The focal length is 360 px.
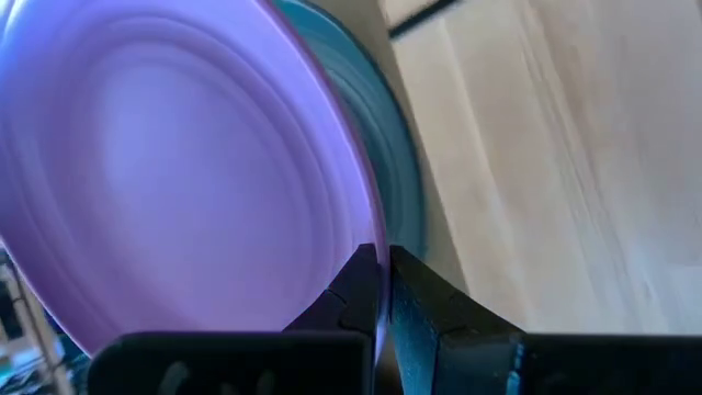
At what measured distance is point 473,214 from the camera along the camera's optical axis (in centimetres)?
30.3

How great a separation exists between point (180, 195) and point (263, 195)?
42mm

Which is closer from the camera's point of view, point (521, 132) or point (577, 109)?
point (577, 109)

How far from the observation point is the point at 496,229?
0.294 m

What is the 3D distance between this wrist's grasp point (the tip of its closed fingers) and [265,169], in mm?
55

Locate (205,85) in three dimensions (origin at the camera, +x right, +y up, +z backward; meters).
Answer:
(-0.053, 0.042, -0.128)

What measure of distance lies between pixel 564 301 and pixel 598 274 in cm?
3.4

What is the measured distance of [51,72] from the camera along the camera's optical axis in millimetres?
145

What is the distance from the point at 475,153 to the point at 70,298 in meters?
0.281

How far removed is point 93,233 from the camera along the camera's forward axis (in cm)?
17.0

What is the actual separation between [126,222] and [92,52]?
0.073m

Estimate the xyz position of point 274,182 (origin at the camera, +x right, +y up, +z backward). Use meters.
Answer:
(-0.028, 0.007, -0.129)

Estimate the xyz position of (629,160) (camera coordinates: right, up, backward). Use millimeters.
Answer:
(180, 26, -229)

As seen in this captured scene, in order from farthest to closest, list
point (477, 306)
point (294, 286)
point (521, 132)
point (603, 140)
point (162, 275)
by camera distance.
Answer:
point (521, 132) > point (603, 140) > point (162, 275) > point (294, 286) > point (477, 306)

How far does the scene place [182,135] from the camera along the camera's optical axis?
0.139 m

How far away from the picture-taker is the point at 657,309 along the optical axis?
0.238 m

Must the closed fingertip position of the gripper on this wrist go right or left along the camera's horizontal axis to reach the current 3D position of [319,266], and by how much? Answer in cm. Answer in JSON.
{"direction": "left", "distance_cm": 2.2}

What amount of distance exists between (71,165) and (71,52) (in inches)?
2.05

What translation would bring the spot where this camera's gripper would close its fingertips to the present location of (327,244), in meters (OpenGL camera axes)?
(-0.019, 0.004, -0.014)

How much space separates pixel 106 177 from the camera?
0.525 ft

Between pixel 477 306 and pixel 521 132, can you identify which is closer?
pixel 477 306

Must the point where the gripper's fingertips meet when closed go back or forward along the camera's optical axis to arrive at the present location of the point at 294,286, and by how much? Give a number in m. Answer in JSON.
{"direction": "forward", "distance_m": 0.026}

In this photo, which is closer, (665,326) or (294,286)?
(294,286)

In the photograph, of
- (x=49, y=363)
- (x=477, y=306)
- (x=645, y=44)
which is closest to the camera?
(x=477, y=306)

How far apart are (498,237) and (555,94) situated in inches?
4.59

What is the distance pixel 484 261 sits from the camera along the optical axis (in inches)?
12.09

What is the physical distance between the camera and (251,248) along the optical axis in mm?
140
